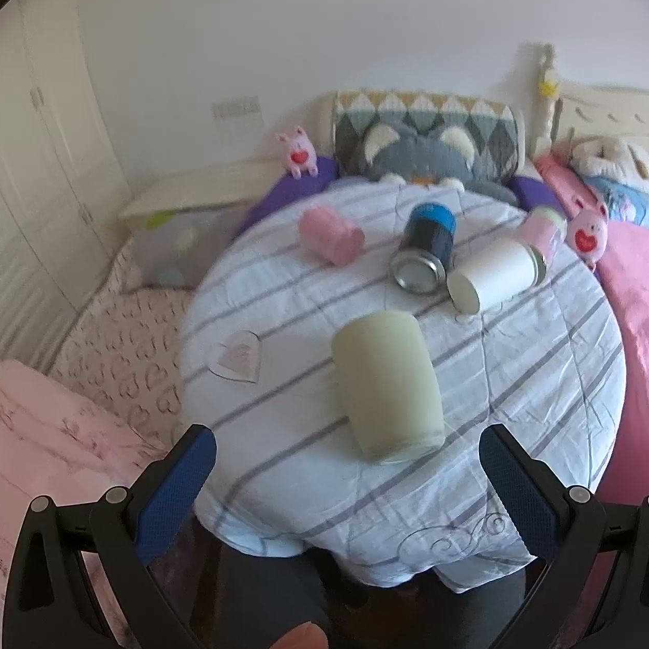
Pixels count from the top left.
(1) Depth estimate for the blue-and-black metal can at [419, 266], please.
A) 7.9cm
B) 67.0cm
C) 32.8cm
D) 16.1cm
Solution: C
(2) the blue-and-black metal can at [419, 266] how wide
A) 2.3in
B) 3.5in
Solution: A
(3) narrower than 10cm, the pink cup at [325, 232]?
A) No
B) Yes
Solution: B
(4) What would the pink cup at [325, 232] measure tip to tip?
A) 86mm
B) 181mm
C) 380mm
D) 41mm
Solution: A
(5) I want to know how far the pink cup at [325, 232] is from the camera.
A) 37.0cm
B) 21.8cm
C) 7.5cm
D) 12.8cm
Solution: A
